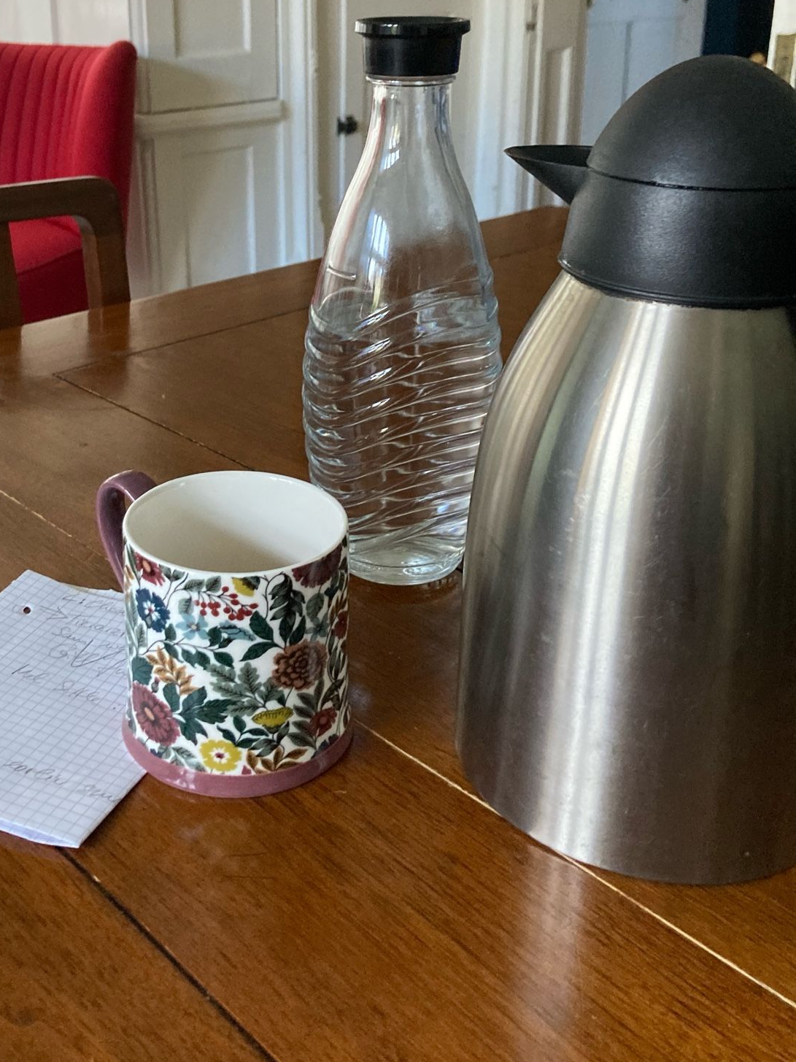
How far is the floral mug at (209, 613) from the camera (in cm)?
44.9
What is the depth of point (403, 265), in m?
0.642
